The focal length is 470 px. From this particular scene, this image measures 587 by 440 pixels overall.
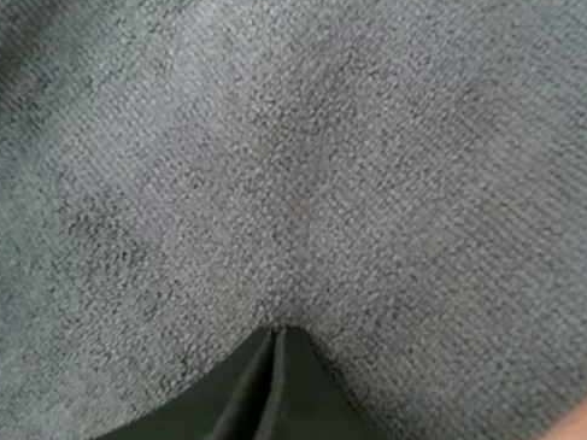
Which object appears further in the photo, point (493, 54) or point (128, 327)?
point (128, 327)

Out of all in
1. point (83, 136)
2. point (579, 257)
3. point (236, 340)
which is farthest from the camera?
point (83, 136)

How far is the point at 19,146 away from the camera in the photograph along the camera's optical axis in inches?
5.83

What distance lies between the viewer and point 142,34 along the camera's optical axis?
5.53 inches

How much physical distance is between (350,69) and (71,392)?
0.378ft

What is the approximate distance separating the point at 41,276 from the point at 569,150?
0.474 feet

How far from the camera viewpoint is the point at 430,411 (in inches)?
4.05

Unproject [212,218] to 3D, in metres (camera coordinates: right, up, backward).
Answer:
(-0.021, 0.000, -0.126)

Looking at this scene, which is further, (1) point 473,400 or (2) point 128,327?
(2) point 128,327

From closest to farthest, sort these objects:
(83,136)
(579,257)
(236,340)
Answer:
(579,257), (236,340), (83,136)

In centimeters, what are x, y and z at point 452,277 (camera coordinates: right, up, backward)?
(3.6, -1.3, -10.3)

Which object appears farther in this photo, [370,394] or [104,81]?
[104,81]

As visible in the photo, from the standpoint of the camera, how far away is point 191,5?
136 millimetres

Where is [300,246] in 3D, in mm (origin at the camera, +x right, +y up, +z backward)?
(2, -7, -116)

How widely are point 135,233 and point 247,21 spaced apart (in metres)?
0.066

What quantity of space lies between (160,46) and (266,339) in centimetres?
9.0

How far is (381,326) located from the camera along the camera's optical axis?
108 mm

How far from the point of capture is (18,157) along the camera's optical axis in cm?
14.8

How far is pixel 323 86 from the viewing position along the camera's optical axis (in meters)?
0.117

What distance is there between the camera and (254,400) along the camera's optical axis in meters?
0.083

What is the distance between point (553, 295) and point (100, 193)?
12.1 centimetres

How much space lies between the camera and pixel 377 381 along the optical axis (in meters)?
0.108
